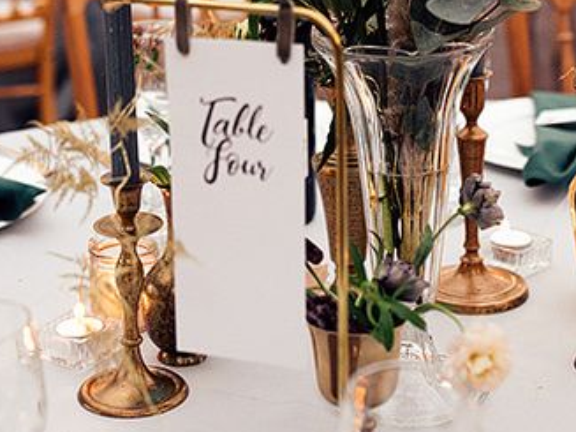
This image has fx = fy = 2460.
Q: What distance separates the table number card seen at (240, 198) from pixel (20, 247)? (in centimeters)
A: Around 53.9 centimeters.
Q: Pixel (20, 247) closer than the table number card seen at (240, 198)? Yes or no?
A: No.
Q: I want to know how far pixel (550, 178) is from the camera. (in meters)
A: Around 2.169 meters.
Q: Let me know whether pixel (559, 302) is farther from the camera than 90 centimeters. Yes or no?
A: Yes.
